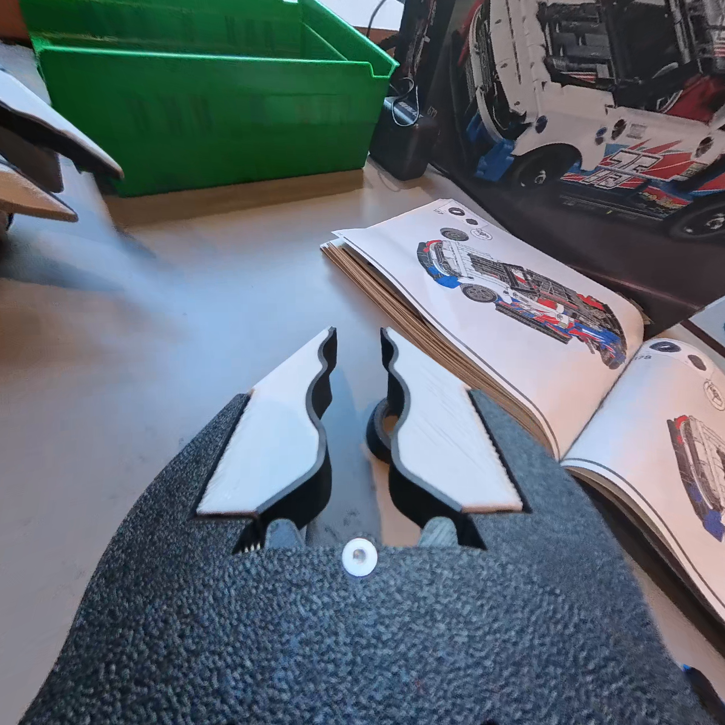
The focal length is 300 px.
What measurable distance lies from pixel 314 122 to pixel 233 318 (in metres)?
0.223

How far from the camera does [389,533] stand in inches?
6.98

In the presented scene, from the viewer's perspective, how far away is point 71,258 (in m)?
0.234

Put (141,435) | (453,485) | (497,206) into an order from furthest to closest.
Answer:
(497,206), (141,435), (453,485)

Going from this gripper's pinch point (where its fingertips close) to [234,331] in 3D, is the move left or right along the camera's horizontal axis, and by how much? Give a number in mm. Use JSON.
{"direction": "left", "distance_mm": 96}

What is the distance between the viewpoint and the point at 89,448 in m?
0.171

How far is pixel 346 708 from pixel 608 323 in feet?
1.075

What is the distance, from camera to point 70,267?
22.9 centimetres

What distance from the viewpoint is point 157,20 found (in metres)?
0.326

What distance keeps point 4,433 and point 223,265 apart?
0.172 metres

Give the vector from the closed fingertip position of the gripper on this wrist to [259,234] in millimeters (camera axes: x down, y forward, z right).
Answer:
(-106, 134, -96)

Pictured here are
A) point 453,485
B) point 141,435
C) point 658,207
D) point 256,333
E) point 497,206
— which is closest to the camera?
point 453,485

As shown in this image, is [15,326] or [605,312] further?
[605,312]

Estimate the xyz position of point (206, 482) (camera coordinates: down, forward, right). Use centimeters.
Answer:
(2.7, 6.8, -3.5)

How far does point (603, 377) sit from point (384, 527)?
0.205 m

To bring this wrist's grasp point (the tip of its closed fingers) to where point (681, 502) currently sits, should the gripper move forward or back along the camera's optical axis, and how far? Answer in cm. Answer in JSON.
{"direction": "forward", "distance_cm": 3.6}

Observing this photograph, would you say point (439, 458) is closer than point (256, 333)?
Yes

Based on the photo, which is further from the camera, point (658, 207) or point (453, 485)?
point (658, 207)

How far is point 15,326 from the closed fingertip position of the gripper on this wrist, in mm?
231

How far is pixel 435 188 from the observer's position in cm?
39.3

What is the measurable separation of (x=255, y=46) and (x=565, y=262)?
1.506 ft

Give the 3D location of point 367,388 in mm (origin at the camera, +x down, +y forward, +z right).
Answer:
(19, 224, 4)

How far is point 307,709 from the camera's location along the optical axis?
3.7 cm

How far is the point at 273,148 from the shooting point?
30.6 centimetres

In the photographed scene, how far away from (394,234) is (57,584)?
33.6cm

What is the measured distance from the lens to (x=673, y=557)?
0.180 meters

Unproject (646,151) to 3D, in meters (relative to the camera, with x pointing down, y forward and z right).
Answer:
(-0.175, 0.252, 0.235)
